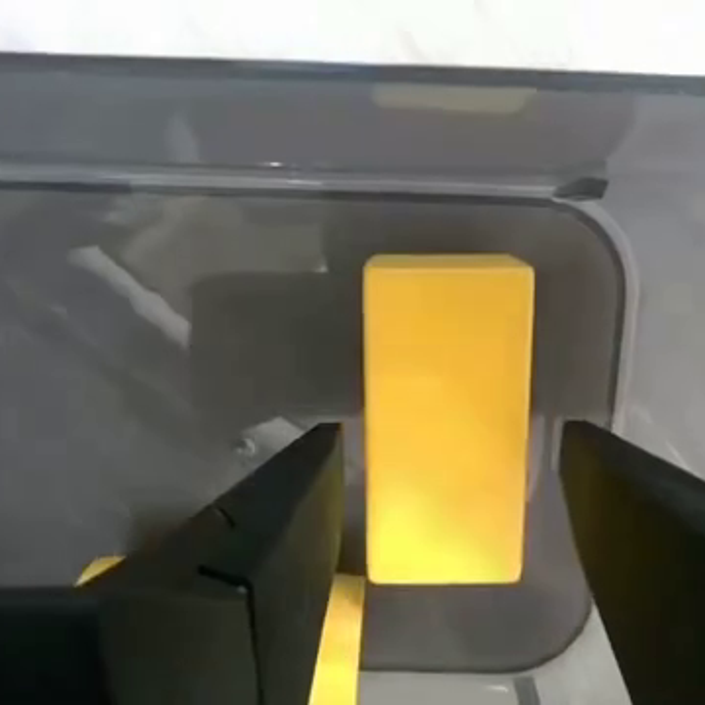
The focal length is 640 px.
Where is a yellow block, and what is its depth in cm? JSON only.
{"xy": [447, 416], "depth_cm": 11.1}
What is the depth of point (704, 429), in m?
0.151
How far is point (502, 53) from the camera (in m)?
0.133
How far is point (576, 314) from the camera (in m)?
0.141
